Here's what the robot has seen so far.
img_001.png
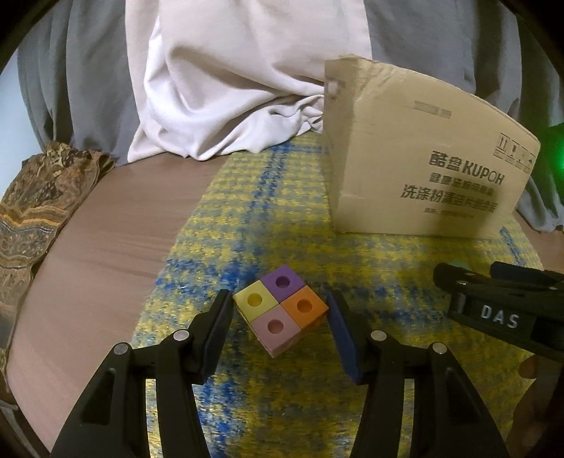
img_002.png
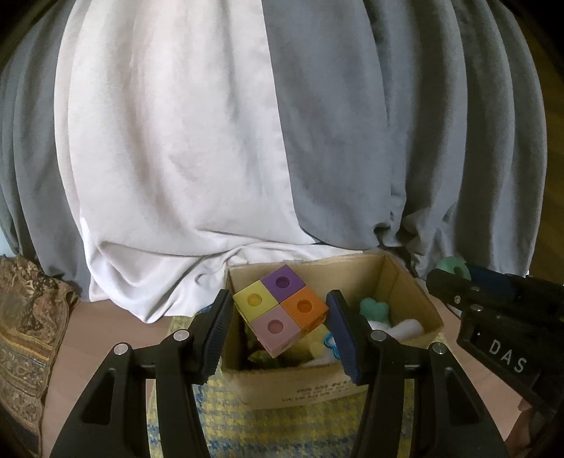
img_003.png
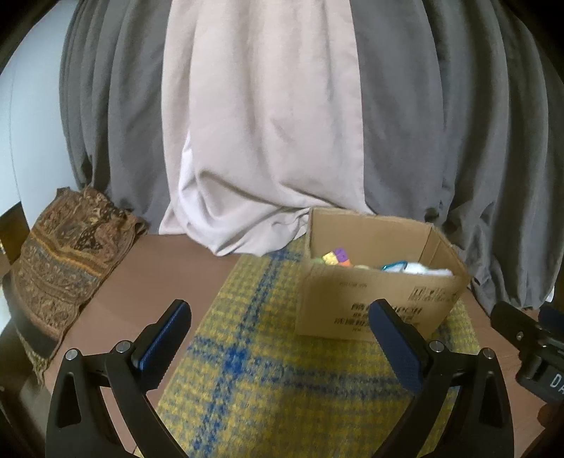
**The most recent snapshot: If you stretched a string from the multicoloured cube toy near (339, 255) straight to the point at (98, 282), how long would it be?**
542 millimetres.

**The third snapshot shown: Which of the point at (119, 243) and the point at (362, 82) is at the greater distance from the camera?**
The point at (119, 243).

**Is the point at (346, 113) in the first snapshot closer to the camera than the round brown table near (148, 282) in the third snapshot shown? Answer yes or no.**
Yes.

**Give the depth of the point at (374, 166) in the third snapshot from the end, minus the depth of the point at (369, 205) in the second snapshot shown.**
-219 millimetres.

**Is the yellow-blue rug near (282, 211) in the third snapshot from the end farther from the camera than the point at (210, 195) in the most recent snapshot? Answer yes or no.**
No.

